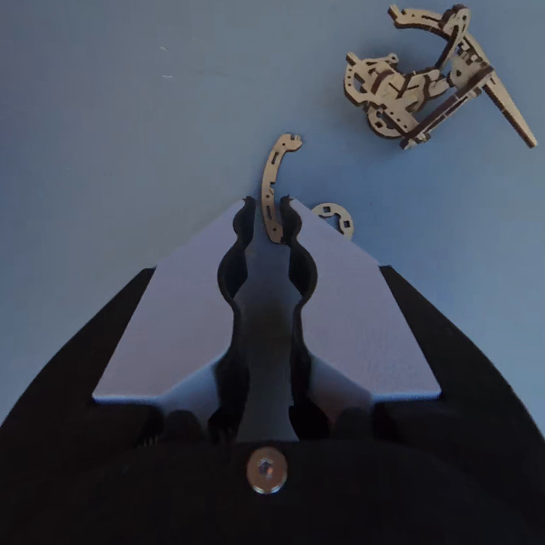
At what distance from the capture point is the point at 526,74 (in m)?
0.169

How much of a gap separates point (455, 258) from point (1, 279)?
0.647ft

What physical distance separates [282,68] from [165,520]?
17.8cm

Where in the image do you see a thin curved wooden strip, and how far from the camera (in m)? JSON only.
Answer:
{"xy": [268, 185], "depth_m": 0.153}

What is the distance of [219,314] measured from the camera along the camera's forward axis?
8.3 centimetres

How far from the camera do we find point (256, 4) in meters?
0.166

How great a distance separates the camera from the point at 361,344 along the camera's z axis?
76 mm

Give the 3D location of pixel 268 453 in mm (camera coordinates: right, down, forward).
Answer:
(-1, 27, 57)

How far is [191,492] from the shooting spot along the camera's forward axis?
0.171 feet

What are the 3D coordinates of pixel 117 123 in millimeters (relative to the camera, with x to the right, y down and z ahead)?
(-73, -72, 155)

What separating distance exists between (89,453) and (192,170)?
0.401ft

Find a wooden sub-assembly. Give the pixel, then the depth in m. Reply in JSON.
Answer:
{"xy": [430, 82], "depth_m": 0.131}

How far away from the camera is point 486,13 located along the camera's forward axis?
0.172 m

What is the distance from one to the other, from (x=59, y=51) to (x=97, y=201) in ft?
0.268

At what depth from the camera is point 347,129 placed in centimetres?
16.1

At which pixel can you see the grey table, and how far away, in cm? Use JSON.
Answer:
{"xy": [85, 43], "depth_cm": 15.9}

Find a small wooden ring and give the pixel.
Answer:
(333, 218)

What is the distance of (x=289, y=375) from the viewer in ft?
0.483
